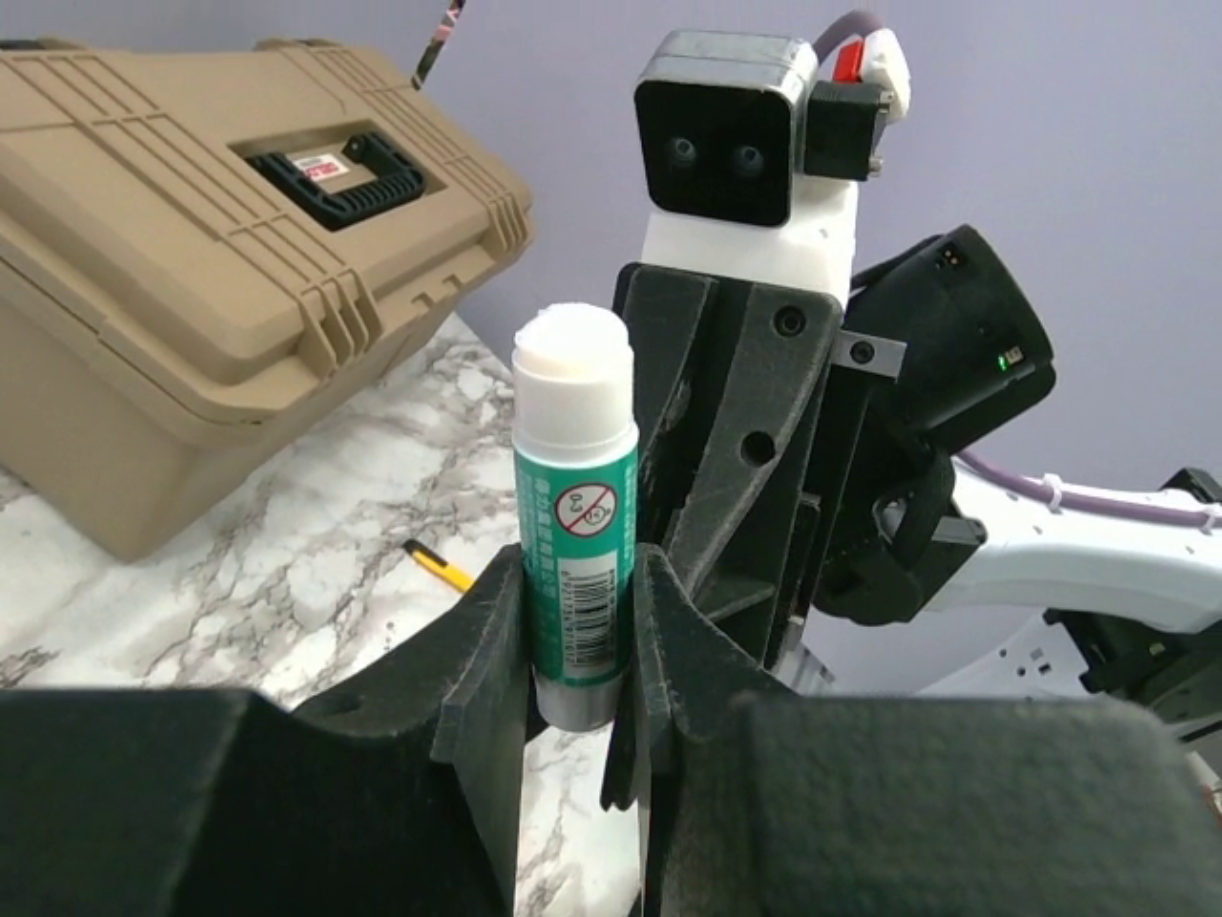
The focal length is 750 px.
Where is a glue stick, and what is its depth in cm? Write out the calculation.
Pixel: (575, 428)
Opposite edges: (520, 518), (634, 516)
Apparent size = sqrt((634 - 520)**2 + (518 - 516)**2) = 114 px
True size ~ 1.8 cm
Distance from the camera = focal length * true size / apparent size = 750 * 1.8 / 114 = 11.8 cm
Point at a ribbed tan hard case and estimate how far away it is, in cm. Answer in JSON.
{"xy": [239, 234], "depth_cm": 39.9}
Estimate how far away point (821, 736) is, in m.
0.03
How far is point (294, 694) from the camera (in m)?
0.49
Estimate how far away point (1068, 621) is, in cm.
45.5
